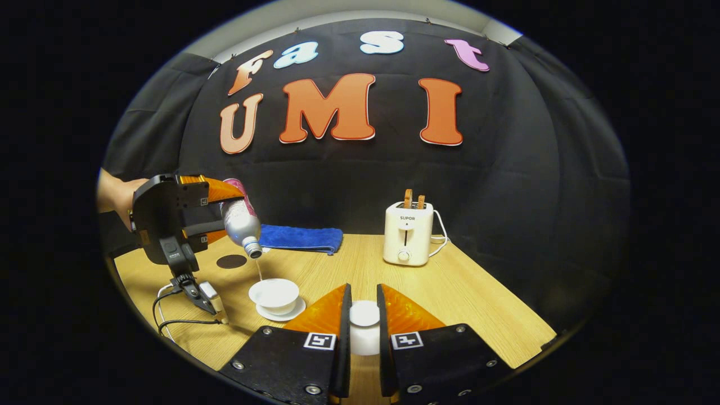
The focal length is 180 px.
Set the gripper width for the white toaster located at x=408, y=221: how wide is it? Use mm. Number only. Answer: 119
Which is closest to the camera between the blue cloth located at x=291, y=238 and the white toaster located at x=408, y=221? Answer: white toaster
